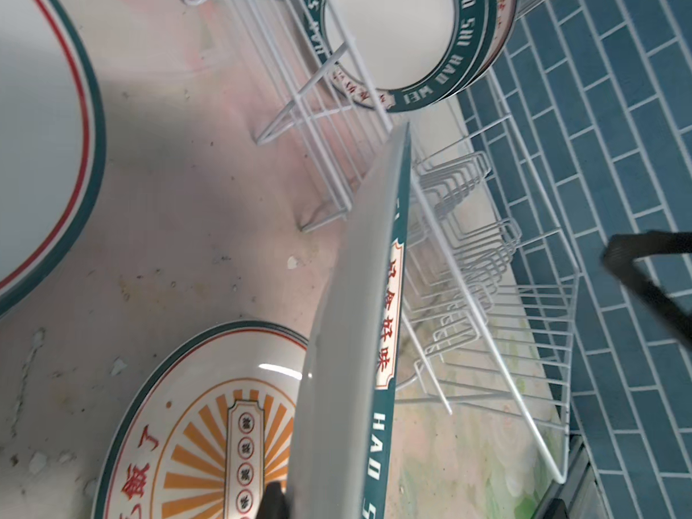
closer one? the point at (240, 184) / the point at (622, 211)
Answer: The point at (240, 184).
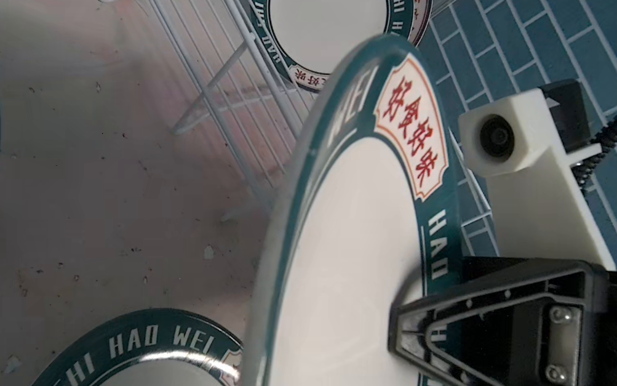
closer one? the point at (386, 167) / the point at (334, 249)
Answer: The point at (334, 249).
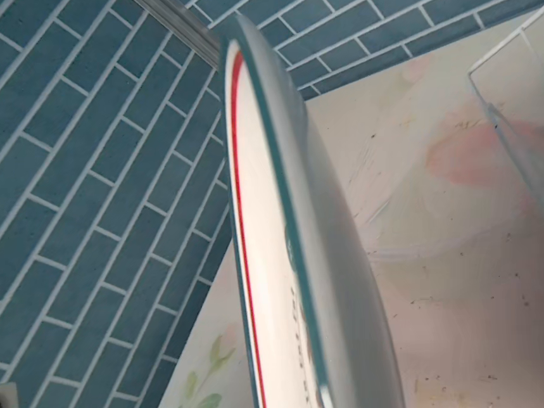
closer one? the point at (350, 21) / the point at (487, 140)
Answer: The point at (487, 140).
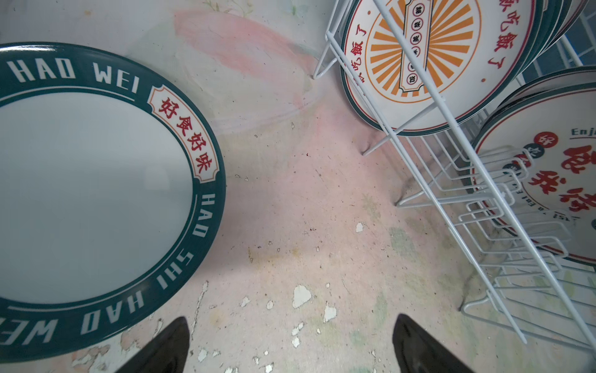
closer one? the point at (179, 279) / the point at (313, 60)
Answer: The point at (179, 279).
